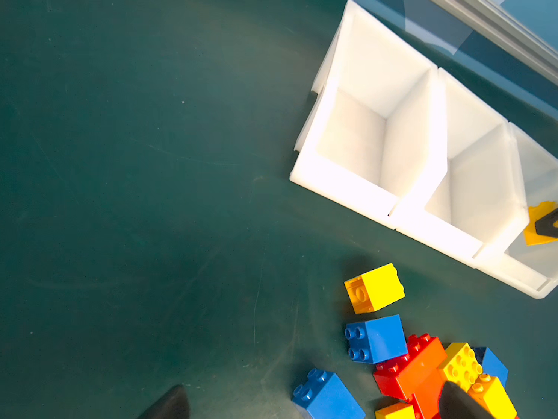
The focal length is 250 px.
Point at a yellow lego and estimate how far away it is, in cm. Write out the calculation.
Pixel: (376, 290)
Endpoints: (350, 300), (398, 280)
Size in pixels = √((398 - 350)² + (300 - 280)²) = 52 px
Actual size ≈ 4.8 cm
Distance = focal length × actual size / size in pixels = 250 × 4.8 / 52 = 23.1 cm
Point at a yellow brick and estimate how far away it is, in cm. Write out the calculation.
Pixel: (486, 390)
Endpoints: (477, 381), (515, 415)
Size in pixels = √((515 - 477)² + (415 - 381)²) = 51 px
Actual size ≈ 5.0 cm
Distance = focal length × actual size / size in pixels = 250 × 5.0 / 51 = 24.5 cm
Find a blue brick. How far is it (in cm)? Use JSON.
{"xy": [331, 411], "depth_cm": 17.6}
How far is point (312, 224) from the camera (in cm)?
24.7
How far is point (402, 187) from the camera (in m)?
0.253
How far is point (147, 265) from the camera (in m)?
0.182
